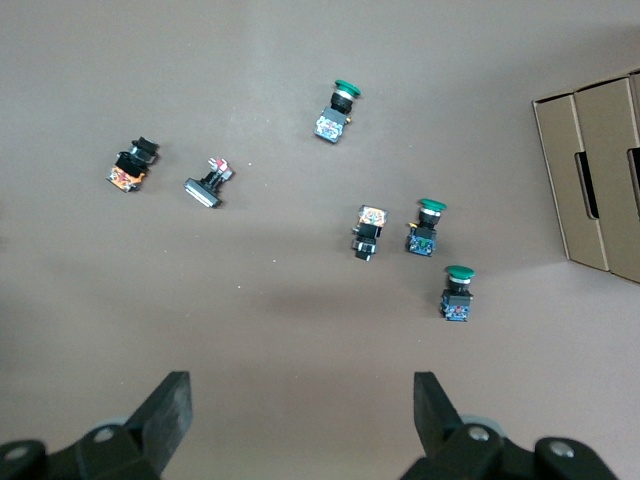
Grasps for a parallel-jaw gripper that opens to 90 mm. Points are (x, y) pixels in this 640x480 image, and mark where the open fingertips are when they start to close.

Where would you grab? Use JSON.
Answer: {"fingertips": [[436, 290], [474, 292]]}

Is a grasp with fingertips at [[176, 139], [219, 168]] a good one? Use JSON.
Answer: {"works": false, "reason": "finger_hits_object"}

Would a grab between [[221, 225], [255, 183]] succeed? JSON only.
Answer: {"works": false, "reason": "misses"}

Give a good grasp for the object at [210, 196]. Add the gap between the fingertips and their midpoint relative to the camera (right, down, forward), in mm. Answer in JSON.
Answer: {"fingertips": [[187, 174], [228, 204]], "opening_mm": 71, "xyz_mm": [-163, -74, 551]}

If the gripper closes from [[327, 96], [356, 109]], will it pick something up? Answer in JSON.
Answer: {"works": true}

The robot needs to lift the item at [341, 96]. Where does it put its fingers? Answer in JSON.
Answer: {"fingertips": [[318, 104], [357, 123]]}

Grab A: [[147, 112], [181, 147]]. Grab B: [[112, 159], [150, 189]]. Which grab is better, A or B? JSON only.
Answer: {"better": "B", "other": "misses"}

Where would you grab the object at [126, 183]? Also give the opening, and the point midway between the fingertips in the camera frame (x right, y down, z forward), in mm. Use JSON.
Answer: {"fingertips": [[117, 149], [154, 181]], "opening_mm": 66, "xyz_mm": [-264, -108, 544]}

